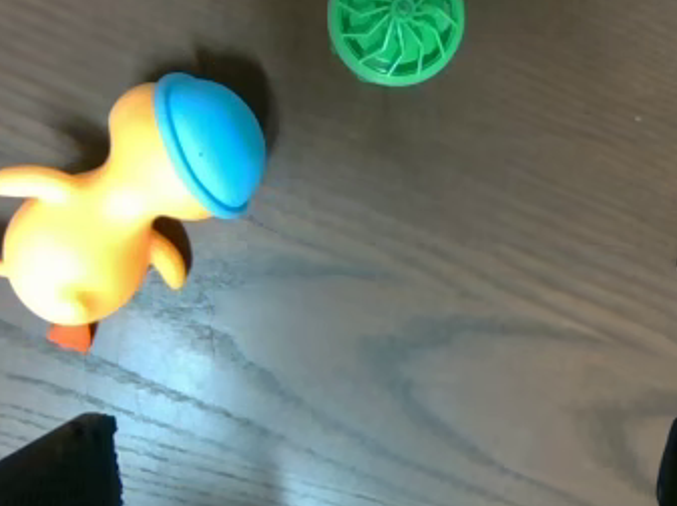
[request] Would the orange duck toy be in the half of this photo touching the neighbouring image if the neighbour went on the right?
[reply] no
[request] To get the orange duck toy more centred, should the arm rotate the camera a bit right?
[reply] no
